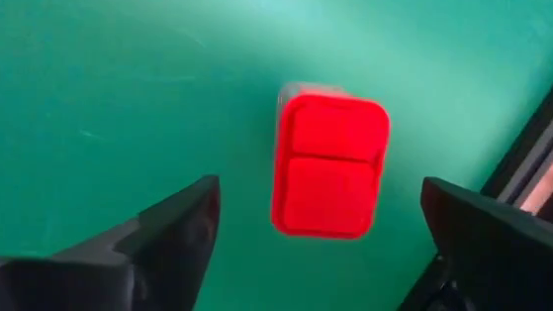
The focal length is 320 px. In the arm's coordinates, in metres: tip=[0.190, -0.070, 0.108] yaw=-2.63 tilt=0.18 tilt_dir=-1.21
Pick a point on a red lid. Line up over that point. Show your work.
Red lid: at (332, 138)
Spot straight below the gripper: (316, 164)
Offset right in the picture: about 0.006 m
Offset up in the picture: about 0.011 m
Picture right, in the arm's axes = (cos(yaw), sin(yaw)) = (cos(-2.63), sin(-2.63)) = (-0.872, -0.490)
Picture up, in the arm's axes = (-sin(yaw), cos(yaw)) = (0.490, -0.872)
Move = offset right * picture right + offset up * picture up = 0.006 * (-0.872, -0.490) + 0.011 * (0.490, -0.872) = (0.000, -0.013) m
Goal = tip + move = (0.190, -0.070) + (0.000, -0.013) = (0.190, -0.083) m
Length of the move = sqrt(0.000^2 + (-0.013)^2) = 0.013 m
Lined up before moving (within 0.02 m)? 0.013 < 0.02, so yes
